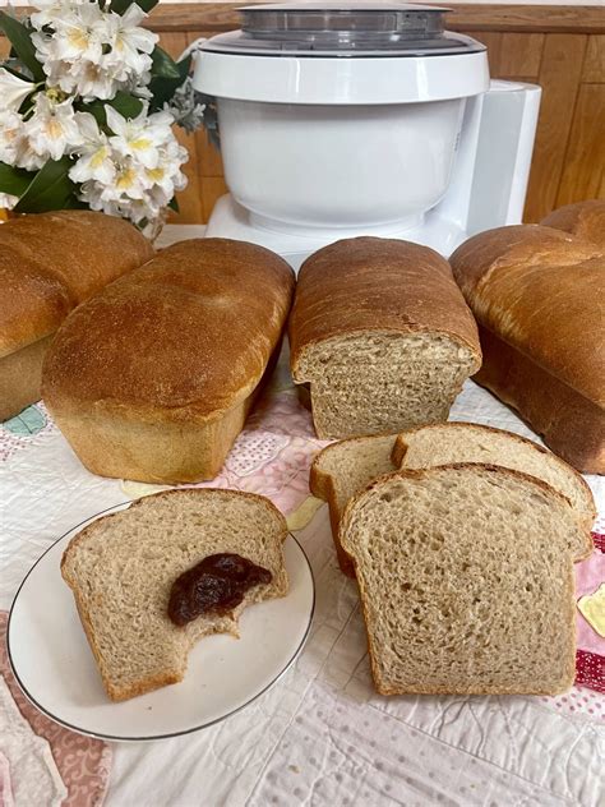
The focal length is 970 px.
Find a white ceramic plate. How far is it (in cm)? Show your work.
Location: (164, 709)
Edge pixels: (10, 663), (301, 648)
Size in the image = √((301 − 10)² + (663 − 648)²) = 291 px
Actual size ≈ 15.4 cm
Distance = focal length × actual size ÷ size in the image = 970 × 15.4 ÷ 291 = 51.3 cm
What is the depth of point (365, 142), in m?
0.757
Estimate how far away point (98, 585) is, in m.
0.525
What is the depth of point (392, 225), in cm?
84.3
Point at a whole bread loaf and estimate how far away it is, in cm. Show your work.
Location: (170, 359)
Edge pixels: (81, 459), (269, 252)
Size in the image = √((269 − 81)² + (459 − 252)²) = 280 px
Actual size ≈ 18.8 cm
Distance = focal length × actual size ÷ size in the image = 970 × 18.8 ÷ 280 = 65.1 cm
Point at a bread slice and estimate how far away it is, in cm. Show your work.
Location: (465, 581)
Edge pixels: (388, 476), (549, 693)
Size in the image = √((549 − 388)² + (693 − 476)²) = 270 px
Actual size ≈ 14.3 cm
Distance = focal length × actual size ÷ size in the image = 970 × 14.3 ÷ 270 = 51.4 cm
